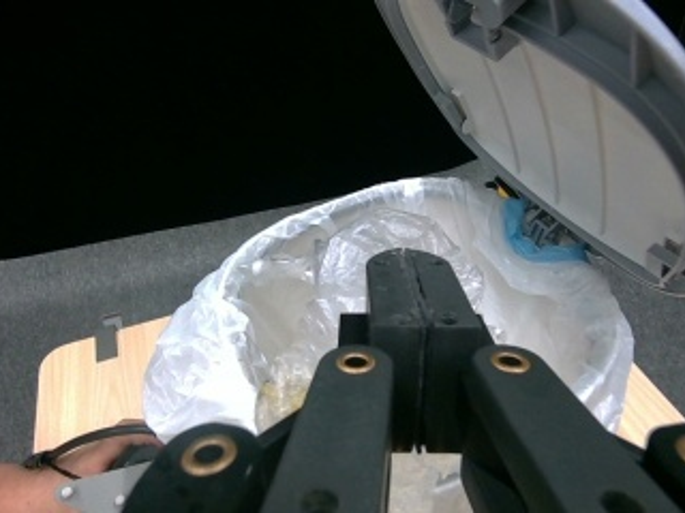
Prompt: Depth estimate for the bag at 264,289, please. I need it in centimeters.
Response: 29.7

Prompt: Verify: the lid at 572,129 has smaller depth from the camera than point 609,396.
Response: yes

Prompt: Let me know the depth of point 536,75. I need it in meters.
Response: 0.185

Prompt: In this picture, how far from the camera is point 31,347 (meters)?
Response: 1.225

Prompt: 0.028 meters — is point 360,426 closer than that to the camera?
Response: no

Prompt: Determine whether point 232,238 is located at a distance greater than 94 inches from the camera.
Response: no

